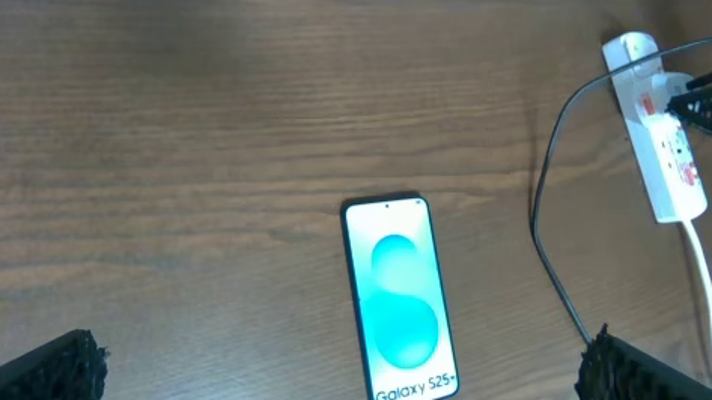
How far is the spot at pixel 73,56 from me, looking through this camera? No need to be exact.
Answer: I'd say 32 centimeters.
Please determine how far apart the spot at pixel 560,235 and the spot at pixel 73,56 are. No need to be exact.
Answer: Around 43 centimeters, point to point.
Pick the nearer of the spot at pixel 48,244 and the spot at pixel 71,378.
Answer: the spot at pixel 71,378
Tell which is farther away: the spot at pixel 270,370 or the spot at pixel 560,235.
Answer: That would be the spot at pixel 560,235.
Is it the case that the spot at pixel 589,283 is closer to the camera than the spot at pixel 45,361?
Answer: nope
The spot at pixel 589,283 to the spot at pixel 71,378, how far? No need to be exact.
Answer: Best guess: 47 centimeters.
